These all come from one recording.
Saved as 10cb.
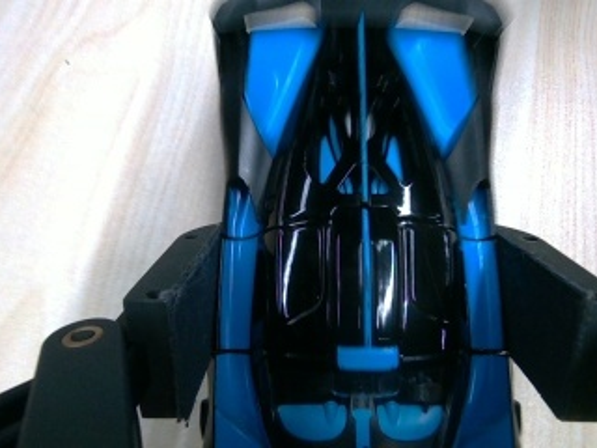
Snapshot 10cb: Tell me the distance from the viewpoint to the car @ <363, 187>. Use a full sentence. Relative to the camera, the car @ <363, 187> sits at a depth of 7.5 centimeters.
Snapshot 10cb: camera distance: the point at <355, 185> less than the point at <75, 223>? yes
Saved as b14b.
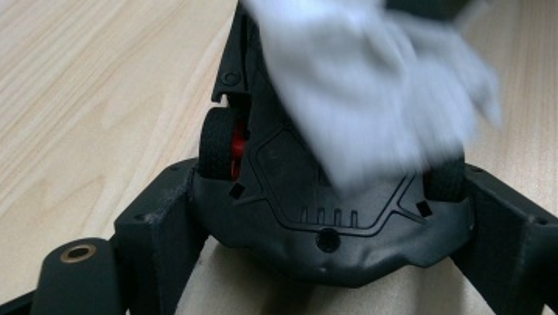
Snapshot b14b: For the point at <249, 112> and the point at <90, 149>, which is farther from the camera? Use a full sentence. Depth comparison of the point at <249, 112> and the point at <90, 149>: the farther is the point at <90, 149>.
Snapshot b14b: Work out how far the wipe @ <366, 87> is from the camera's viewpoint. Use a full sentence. The camera sees the wipe @ <366, 87> at a depth of 7.4 centimeters.
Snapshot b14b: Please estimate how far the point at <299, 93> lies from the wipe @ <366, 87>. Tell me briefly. Straight-line distance, the point at <299, 93> to the wipe @ <366, 87>: 1.5 centimeters.
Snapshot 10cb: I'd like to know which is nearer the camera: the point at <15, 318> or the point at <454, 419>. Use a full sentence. Between the point at <15, 318> and the point at <454, 419>, the one that comes first in depth is the point at <454, 419>.
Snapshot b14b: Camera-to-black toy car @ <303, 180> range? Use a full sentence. The black toy car @ <303, 180> is at a depth of 7.3 centimeters.
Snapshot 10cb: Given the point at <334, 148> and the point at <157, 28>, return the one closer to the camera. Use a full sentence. In the comparison between the point at <334, 148> and the point at <157, 28>, the closer to the camera is the point at <334, 148>.
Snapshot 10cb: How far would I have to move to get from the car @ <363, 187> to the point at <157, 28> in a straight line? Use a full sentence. The direct distance between the car @ <363, 187> and the point at <157, 28> works out to 10.2 centimeters.
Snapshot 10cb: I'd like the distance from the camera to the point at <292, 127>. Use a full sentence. Judging by eye, the point at <292, 127> is 8.2 centimeters from the camera.
